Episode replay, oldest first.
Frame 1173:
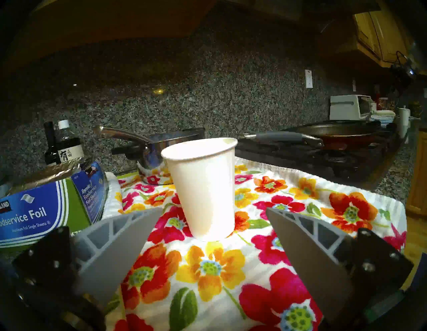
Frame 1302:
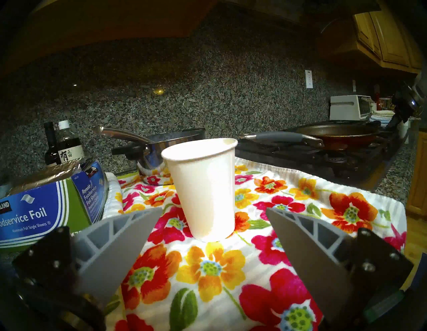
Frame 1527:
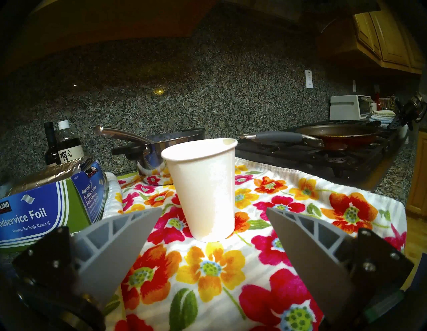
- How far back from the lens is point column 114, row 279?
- roughly 66 mm
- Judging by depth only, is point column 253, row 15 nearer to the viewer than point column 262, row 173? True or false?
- false
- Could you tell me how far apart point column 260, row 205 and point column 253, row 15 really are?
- roughly 885 mm
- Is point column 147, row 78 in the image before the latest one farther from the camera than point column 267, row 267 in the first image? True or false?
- true
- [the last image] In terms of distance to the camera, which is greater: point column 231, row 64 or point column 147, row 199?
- point column 231, row 64
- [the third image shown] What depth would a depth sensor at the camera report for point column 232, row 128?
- roughly 732 mm
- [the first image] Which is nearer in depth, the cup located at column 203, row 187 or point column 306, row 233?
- point column 306, row 233
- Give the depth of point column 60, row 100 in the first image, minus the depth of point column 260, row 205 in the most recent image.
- 175 mm
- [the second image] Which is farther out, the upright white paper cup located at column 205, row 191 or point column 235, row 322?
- the upright white paper cup located at column 205, row 191
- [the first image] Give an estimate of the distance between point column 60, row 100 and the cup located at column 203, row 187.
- roughly 595 mm
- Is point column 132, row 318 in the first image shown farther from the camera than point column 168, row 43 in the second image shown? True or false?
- false
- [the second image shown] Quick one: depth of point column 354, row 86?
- roughly 1252 mm
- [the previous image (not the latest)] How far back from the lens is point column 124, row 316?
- roughly 96 mm
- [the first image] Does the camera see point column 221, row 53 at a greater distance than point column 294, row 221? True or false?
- true
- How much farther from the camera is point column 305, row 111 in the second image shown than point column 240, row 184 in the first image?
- 635 mm
